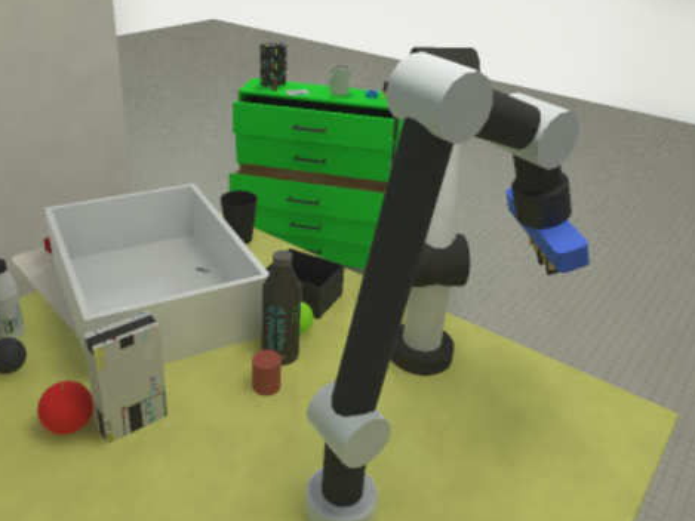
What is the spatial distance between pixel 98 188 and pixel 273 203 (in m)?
0.96

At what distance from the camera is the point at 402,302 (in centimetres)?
70.1

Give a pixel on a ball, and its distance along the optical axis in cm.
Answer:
[6,355], 99.4 cm

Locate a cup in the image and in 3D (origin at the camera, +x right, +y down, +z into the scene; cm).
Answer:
[240,213], at (-22.1, -9.7, 136.6)

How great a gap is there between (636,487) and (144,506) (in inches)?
25.62

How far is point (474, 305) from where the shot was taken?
8.450 ft

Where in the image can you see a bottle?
[282, 308]

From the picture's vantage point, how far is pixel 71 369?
1.04 m

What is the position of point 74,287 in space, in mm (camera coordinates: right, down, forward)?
(-429, 43, 1028)

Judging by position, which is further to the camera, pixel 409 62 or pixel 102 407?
pixel 102 407

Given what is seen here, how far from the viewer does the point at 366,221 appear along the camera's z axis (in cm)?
250.9

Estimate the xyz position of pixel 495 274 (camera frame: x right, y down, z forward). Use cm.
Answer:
(61.0, 5.6, 278.3)

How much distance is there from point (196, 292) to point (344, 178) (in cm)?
166.2

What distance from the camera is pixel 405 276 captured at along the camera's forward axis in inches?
26.88

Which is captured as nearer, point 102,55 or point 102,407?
point 102,407

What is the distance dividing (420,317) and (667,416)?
403 mm

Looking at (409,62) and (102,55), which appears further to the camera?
(102,55)

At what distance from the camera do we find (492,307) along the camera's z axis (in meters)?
2.58

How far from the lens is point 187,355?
3.570ft

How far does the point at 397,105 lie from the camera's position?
24.90 inches
